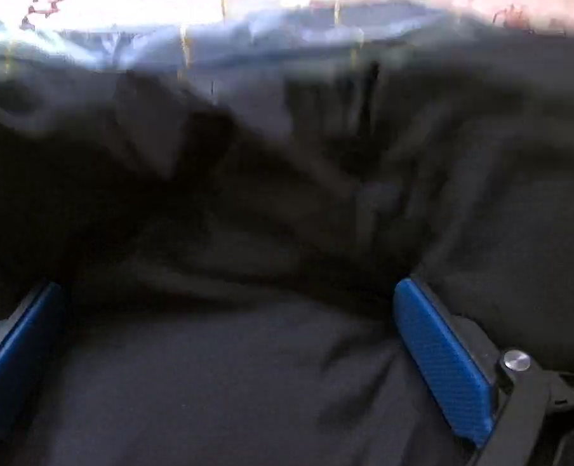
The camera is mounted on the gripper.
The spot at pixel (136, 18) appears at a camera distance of 28.8 centimeters.
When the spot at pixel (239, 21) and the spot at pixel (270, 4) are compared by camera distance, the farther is the spot at pixel (270, 4).
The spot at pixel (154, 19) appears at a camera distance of 28.9 centimeters.
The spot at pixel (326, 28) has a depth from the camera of 30.5 centimeters.
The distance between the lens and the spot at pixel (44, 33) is 24.7 centimeters.
